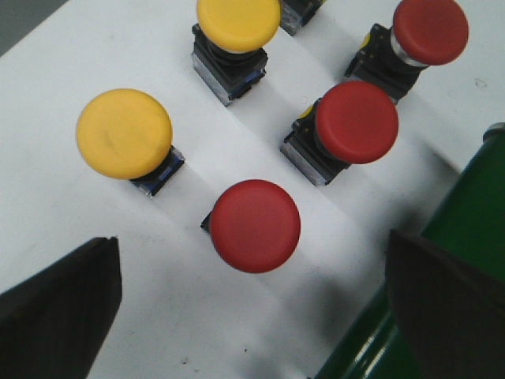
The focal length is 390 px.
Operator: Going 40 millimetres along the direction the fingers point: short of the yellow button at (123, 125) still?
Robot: Yes.
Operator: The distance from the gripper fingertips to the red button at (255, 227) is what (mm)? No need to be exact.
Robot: ~45 millimetres.
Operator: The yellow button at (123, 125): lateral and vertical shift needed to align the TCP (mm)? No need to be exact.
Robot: Left by 52 millimetres, then up by 34 millimetres.
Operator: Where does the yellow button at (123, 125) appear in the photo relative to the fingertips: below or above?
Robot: Above.
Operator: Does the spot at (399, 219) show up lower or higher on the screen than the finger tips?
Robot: Higher.
